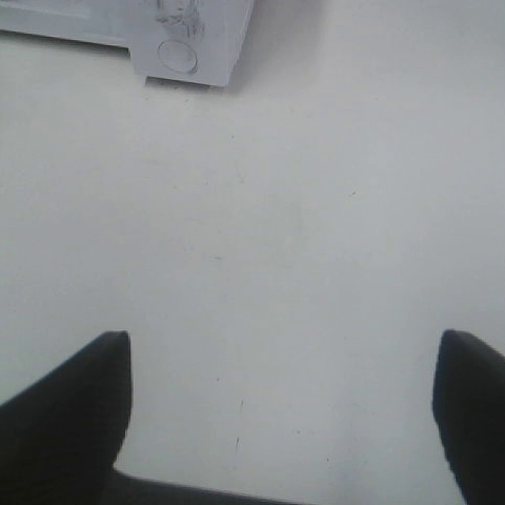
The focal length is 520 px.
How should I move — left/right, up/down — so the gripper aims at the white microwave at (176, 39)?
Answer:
Slide 8.8 cm to the left and 6.5 cm up.
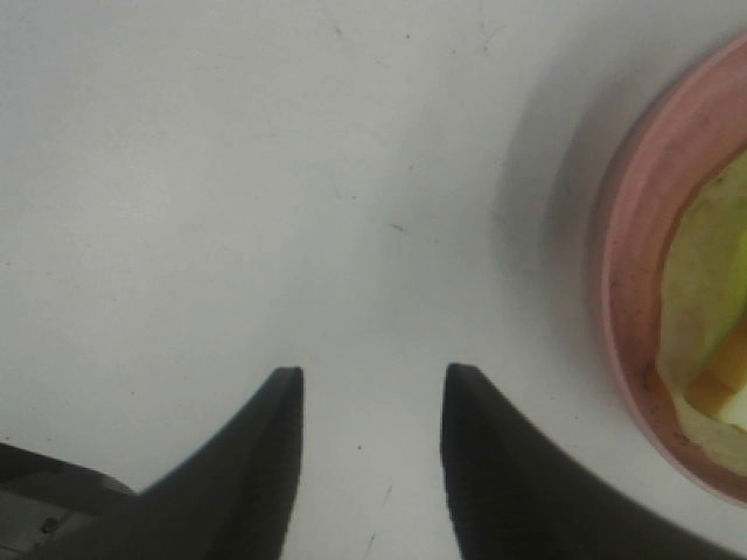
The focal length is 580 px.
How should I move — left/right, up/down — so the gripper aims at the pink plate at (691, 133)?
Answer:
Slide 13.6 cm to the right and 3.3 cm up.
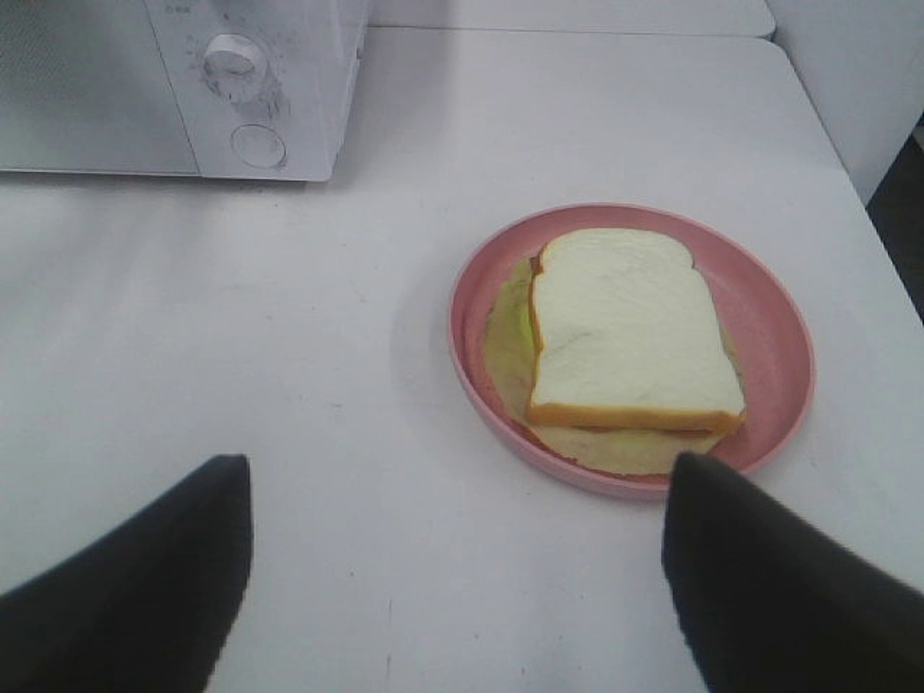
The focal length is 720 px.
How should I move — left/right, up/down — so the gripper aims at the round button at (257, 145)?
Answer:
Slide 13.1 cm to the left and 0.7 cm up.
